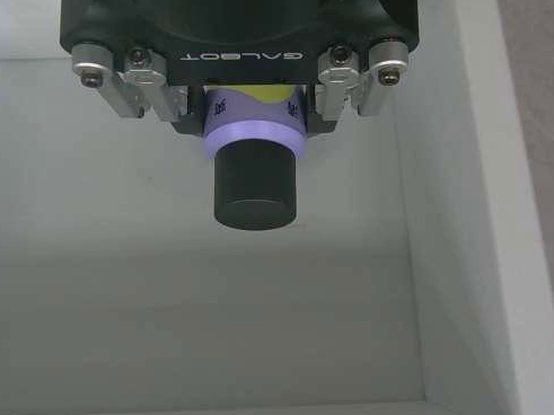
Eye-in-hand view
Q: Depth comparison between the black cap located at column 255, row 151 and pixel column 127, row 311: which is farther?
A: Pixel column 127, row 311
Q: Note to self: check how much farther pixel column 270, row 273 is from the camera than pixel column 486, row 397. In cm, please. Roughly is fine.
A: ~7cm
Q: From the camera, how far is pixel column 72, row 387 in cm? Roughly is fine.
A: ~20cm
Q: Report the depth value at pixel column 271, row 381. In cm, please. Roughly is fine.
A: ~20cm
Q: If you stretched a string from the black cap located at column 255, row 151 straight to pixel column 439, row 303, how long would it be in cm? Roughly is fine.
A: ~10cm
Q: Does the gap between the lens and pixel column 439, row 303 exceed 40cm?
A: No
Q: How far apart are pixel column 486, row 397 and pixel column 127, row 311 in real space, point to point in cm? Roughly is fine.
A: ~16cm
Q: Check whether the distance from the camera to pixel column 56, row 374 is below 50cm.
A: Yes
